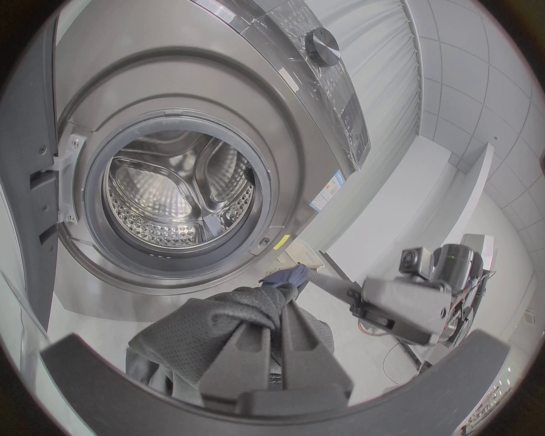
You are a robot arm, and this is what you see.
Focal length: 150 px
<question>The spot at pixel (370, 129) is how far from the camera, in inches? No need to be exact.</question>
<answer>41</answer>
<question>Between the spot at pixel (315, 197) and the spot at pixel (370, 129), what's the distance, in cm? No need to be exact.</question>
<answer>129</answer>
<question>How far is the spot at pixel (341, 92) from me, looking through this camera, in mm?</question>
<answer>185</answer>
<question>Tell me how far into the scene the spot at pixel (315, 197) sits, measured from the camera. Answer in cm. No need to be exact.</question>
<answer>34</answer>
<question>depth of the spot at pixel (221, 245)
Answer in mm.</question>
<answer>371</answer>
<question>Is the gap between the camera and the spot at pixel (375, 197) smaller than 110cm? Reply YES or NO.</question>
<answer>NO</answer>
